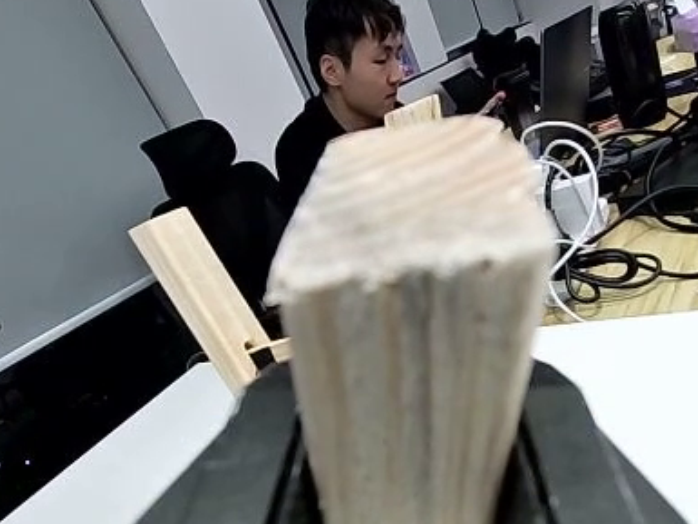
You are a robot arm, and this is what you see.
Input: Can you tell how far the point at <602, 456> is from the camera?
Output: 6.1 cm
Input: what is distance of the point at <537, 407> to the camera
Output: 6.9 cm
Input: What is the depth value of the point at <290, 405>?
Output: 7.2 cm
Input: How do the point at <356, 57> and the point at <310, 392> compare, which is closer to the camera?
Output: the point at <310, 392>
Input: What's the camera's distance to the point at <350, 432>?
Output: 6.2 cm
